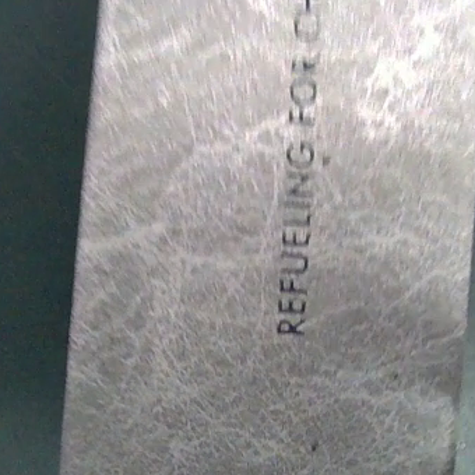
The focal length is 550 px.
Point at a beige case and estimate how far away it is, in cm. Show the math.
Pixel: (278, 151)
Edges: (82, 191), (472, 221)
Size in the image = √((472 - 82)² + (221 - 191)²) = 391 px
Actual size ≈ 6.4 cm
Distance = focal length × actual size / size in the image = 550 × 6.4 / 391 = 9.0 cm
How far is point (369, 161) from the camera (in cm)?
9.0
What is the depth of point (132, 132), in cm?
8.7
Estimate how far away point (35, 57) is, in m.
0.122
